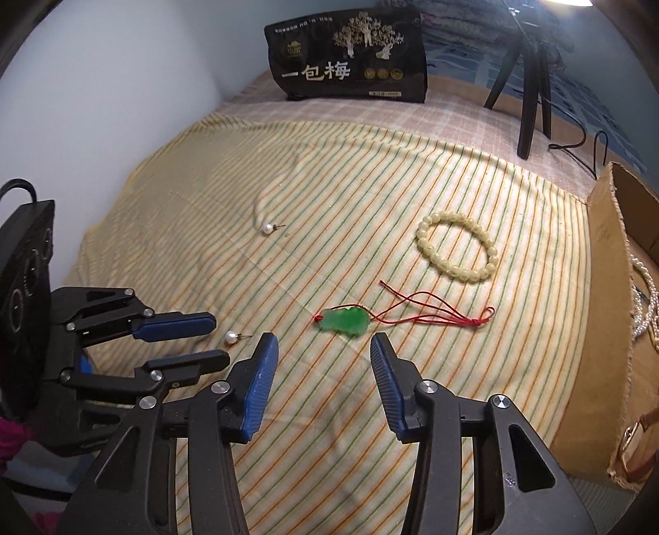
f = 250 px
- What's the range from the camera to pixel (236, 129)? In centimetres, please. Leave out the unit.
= 32
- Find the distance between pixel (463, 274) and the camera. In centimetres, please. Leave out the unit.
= 15
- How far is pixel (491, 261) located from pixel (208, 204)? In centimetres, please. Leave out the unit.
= 27
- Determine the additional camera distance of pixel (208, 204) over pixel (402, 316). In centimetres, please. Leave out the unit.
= 10
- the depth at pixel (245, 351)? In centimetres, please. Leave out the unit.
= 16
